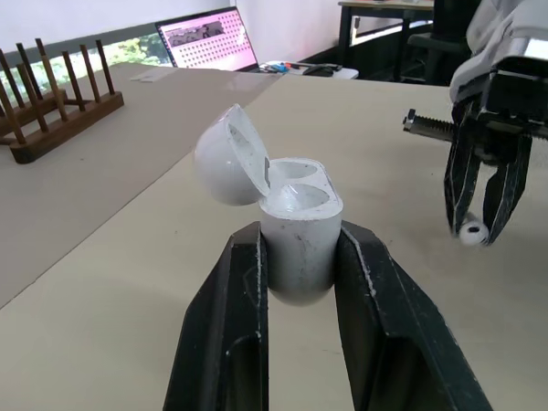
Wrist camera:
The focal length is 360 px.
Estimate the camera's range to the case at pixel 297,238.
A. 8.1 cm B. 15.3 cm C. 4.2 cm D. 29.0 cm
-> A
Can you estimate how far the case at pixel 297,238 is from the surface at 289,258?
-> 0.6 cm
Tell me which of the surface at 188,331 and the surface at 77,251 sits nearer to the lens.
A. the surface at 77,251 B. the surface at 188,331
-> B
Check whether the distance from the camera to the surface at 253,193 is below 20 cm.
A. No B. Yes
-> B
Of the surface at 289,258 and the surface at 518,168, which sits deeper in the scene?
A. the surface at 518,168 B. the surface at 289,258
-> A
The surface at 305,208 is less than 5 cm from camera, true?
A. Yes B. No
-> B
